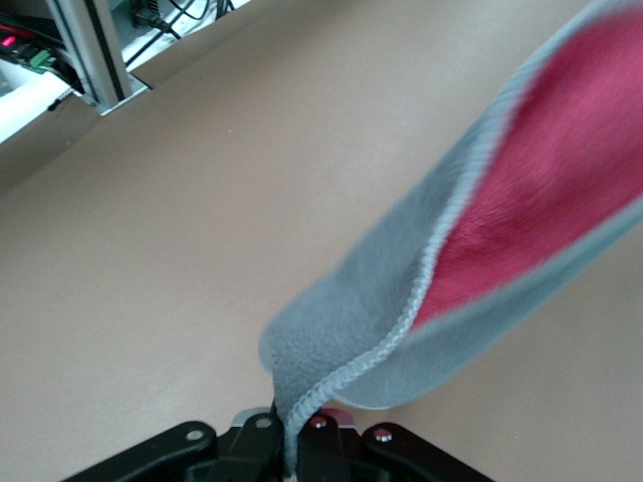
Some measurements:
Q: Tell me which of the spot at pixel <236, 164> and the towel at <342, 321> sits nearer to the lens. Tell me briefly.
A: I'd say the towel at <342, 321>.
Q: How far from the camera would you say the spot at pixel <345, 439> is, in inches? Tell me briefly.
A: I'd say 4.5 inches.
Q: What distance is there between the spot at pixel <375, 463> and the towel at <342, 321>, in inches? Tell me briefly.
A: That's roughly 3.2 inches.
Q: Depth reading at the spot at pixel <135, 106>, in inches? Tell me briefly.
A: That's 19.7 inches.
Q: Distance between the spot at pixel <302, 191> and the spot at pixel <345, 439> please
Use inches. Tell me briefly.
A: Somewhere around 15.9 inches.
